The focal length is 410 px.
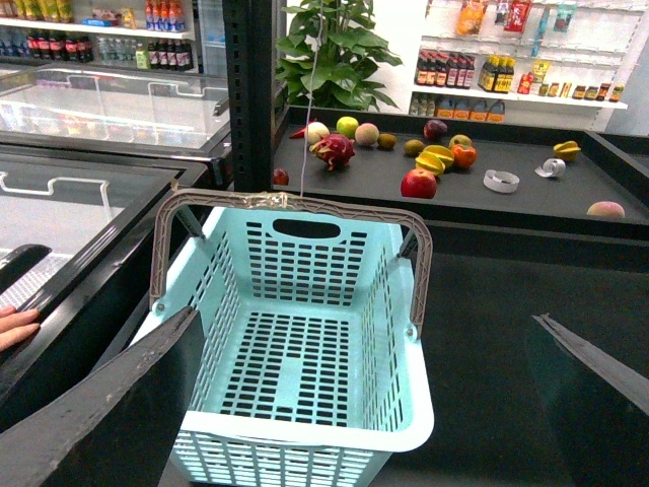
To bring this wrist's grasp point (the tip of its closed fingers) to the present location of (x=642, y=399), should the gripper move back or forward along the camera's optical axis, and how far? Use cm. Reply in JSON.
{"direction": "back", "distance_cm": 3.1}

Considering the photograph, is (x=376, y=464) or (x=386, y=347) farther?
(x=386, y=347)

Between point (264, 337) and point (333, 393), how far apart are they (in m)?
0.153

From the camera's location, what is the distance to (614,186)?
1.319m

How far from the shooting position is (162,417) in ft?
0.269

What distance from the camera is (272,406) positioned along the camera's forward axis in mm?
564

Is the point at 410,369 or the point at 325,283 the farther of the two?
the point at 325,283

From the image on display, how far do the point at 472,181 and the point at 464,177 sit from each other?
30mm

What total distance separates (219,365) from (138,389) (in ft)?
1.862

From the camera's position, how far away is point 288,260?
2.242ft

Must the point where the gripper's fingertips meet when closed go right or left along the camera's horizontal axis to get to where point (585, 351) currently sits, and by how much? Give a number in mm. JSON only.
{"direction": "right", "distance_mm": 44}

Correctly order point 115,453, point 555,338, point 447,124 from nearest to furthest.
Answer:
1. point 115,453
2. point 555,338
3. point 447,124

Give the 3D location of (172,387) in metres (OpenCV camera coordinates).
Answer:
(-0.032, 0.029, 0.085)

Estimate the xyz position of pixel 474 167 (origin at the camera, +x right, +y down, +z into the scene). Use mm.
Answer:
(513, -276, 1379)

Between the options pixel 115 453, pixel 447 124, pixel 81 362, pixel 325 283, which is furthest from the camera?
pixel 447 124

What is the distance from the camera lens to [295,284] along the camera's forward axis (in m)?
0.708

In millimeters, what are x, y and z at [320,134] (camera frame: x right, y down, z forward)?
(-10, -387, 1371)

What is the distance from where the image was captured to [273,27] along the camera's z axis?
0.768 metres

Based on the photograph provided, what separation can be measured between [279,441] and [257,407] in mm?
242

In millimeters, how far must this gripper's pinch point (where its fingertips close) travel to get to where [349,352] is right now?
571

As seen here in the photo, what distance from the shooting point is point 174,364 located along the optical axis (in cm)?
8.4

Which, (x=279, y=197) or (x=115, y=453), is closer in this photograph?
(x=115, y=453)

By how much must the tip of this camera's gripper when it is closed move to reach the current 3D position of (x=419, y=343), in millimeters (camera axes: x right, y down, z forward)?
(88, 79, 316)

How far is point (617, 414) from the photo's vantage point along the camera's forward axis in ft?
0.240

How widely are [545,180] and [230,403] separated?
1.233 m

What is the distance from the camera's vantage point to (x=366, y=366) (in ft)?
1.921

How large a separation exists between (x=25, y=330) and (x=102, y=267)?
0.448 feet
